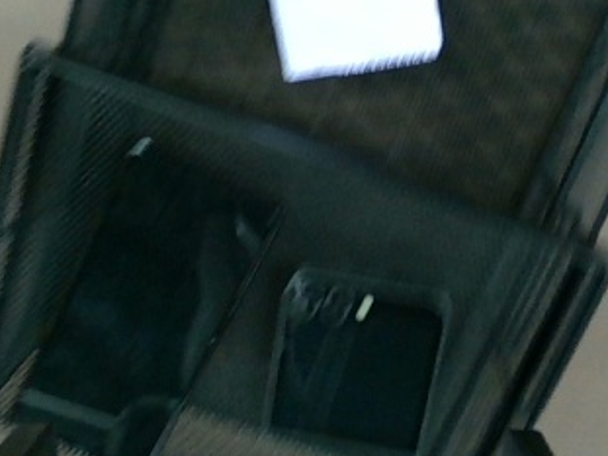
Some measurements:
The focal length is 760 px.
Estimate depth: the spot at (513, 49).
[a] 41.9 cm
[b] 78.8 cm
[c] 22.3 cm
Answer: [a]
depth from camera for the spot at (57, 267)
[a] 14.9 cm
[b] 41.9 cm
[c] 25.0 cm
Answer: [b]
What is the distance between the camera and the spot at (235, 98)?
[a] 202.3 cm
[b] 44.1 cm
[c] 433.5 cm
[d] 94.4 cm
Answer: [b]
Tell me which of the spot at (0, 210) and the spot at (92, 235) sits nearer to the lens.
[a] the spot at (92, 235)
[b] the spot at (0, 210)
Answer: [b]
